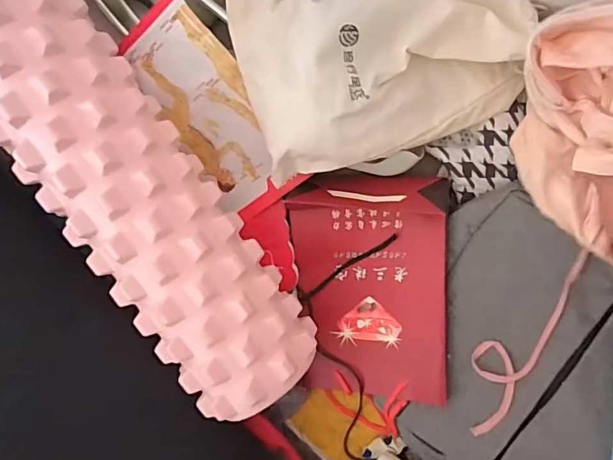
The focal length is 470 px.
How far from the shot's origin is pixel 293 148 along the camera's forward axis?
399 millimetres

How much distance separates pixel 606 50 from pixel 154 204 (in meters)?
0.37

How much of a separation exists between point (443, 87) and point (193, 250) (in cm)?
26.2

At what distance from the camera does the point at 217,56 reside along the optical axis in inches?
16.89

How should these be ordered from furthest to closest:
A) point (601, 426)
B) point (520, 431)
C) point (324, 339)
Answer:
point (324, 339) > point (520, 431) > point (601, 426)

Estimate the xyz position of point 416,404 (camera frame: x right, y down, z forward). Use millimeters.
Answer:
(110, 173, 457)

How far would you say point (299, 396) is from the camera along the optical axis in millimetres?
491

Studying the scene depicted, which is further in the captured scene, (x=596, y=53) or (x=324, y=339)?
(x=324, y=339)

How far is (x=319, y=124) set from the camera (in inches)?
15.30

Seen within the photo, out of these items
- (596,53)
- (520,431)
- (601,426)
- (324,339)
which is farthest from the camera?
(324,339)

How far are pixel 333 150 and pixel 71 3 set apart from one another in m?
0.24

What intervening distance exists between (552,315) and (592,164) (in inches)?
5.72

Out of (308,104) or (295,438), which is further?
(295,438)

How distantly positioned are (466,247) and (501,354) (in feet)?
0.35

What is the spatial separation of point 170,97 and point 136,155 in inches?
3.95

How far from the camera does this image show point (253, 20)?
41.0 cm

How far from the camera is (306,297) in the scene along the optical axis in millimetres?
489

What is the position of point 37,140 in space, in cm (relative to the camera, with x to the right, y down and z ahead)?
(-20.2, -6.9, 38.1)

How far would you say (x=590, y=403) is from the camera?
14.71 inches

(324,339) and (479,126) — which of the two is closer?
(479,126)

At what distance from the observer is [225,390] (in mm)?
400

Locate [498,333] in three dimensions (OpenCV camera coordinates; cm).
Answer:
(18.4, 9.9, 42.7)

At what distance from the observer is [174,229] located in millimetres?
385
